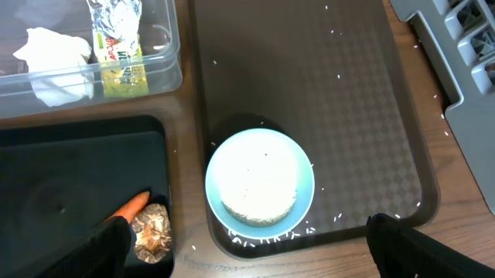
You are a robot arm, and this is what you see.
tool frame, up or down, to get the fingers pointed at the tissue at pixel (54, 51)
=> up
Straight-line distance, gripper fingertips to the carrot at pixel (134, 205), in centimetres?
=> about 23.0 centimetres
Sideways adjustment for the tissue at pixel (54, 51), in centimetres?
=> left 24.6 centimetres
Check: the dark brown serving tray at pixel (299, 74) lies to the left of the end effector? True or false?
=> false
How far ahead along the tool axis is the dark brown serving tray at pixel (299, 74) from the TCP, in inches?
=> about 11.5 inches
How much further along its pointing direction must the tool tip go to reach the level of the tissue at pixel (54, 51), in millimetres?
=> about 260 millimetres
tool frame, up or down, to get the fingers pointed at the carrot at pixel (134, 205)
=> down
